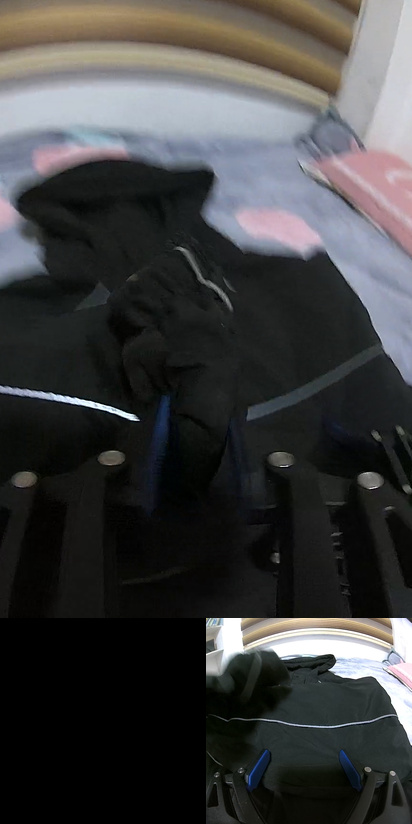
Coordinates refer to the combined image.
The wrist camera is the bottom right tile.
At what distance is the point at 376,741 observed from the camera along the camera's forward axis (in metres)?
0.109

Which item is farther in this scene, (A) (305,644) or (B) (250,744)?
(A) (305,644)

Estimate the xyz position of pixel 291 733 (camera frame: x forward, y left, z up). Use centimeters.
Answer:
(13.1, 2.4, -1.7)

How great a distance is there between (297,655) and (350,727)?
2.506 ft

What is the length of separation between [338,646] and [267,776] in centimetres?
88.2

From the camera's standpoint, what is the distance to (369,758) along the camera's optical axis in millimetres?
96

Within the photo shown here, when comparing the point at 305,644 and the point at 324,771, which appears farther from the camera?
the point at 305,644

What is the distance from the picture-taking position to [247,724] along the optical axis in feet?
0.475

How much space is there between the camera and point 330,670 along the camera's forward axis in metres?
0.412

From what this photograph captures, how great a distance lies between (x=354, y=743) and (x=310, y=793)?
0.081 m

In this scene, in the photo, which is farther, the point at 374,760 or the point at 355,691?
the point at 355,691

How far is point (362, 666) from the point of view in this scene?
0.476 m

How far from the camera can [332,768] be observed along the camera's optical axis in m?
0.093

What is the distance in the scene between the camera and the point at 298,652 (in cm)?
66.0

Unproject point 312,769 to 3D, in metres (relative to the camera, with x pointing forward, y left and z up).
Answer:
(0.095, -0.004, -0.052)

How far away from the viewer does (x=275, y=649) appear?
24.93 inches

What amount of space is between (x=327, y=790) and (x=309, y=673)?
31.4cm
